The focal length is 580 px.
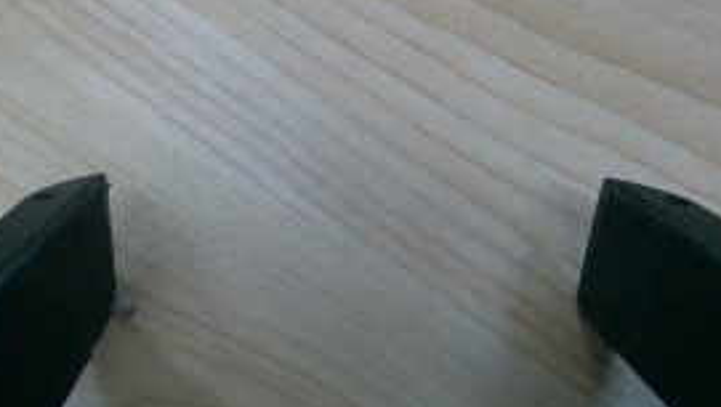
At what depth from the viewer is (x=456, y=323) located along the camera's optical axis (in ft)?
0.346

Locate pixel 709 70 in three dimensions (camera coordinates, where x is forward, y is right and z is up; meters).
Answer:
(0.136, 0.076, 0.030)

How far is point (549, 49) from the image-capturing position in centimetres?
13.4

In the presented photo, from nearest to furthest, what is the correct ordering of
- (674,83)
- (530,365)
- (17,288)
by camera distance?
(17,288) < (530,365) < (674,83)

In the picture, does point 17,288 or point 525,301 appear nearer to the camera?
point 17,288

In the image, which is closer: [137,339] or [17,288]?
[17,288]

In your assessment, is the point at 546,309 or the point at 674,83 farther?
the point at 674,83

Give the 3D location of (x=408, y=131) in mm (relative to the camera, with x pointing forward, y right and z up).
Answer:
(121, 10, 15)

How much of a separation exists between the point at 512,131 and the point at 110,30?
0.090 metres

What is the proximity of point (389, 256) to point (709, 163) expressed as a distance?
2.72 inches

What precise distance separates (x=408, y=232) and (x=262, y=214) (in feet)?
0.092

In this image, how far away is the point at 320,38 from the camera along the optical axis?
0.128 meters

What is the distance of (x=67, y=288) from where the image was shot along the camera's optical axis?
0.072 m

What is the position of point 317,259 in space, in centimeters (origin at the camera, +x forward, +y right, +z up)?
(10.7, -0.8, -1.0)

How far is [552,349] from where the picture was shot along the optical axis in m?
0.106

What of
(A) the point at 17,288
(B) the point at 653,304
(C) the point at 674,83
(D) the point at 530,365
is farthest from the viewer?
(C) the point at 674,83

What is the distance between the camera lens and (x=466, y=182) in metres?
0.117

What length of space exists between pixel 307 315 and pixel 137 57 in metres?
0.068

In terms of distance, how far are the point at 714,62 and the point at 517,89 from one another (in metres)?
0.046

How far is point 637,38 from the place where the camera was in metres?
0.138

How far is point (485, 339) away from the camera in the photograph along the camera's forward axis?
10.5 cm

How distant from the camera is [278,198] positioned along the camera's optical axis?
111 millimetres

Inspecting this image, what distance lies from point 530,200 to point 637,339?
0.039 meters
